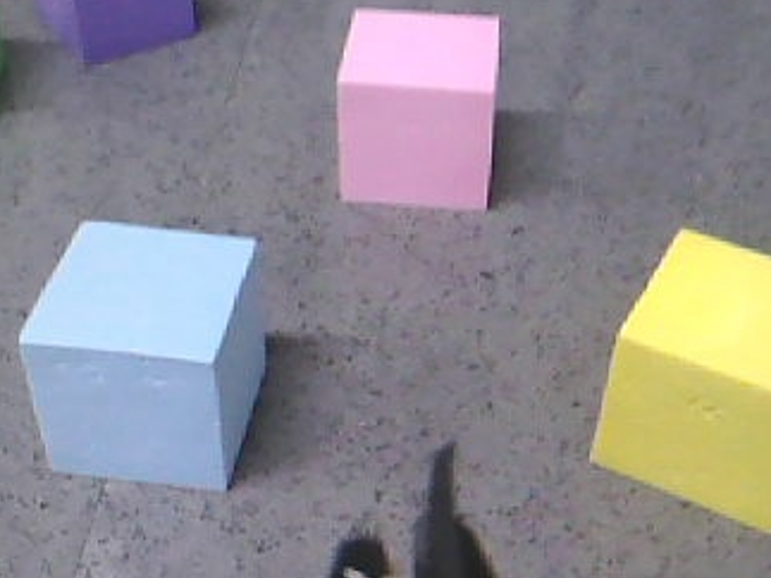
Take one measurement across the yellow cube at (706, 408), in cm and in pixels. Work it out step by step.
Physical size ≈ 8.2 cm
Opposite edges: (673, 492), (769, 255)
Size in pixels = √((769 - 673)² + (492 - 255)²) = 256 px
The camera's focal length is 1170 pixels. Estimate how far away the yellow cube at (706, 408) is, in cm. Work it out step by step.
Depth = focal length × physical size / size in pixels = 1170 × 8.2 / 256 = 37.5 cm
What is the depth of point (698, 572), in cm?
35.9
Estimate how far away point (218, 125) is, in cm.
53.6
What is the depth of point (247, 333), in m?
0.38
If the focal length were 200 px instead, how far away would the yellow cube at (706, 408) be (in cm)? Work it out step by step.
Depth = focal length × physical size / size in pixels = 200 × 8.2 / 256 = 6.4 cm
